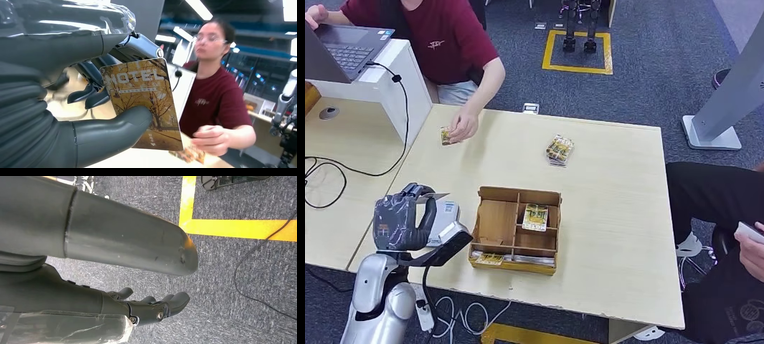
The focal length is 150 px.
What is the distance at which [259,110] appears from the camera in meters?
2.461

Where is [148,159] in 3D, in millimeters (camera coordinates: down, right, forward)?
(192, -3, 389)

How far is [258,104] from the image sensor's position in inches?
97.66

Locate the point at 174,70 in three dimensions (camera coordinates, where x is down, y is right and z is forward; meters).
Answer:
(-0.050, 0.085, 0.504)

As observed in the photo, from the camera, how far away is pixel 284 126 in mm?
1582

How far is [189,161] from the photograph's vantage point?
1.454ft

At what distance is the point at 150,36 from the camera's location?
1.593 ft

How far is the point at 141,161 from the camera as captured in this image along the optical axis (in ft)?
1.224

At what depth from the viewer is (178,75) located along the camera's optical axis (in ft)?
1.577

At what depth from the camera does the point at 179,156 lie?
450mm

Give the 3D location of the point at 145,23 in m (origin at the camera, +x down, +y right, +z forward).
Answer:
(-0.210, -0.014, 0.505)

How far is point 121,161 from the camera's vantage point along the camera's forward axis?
0.349 m
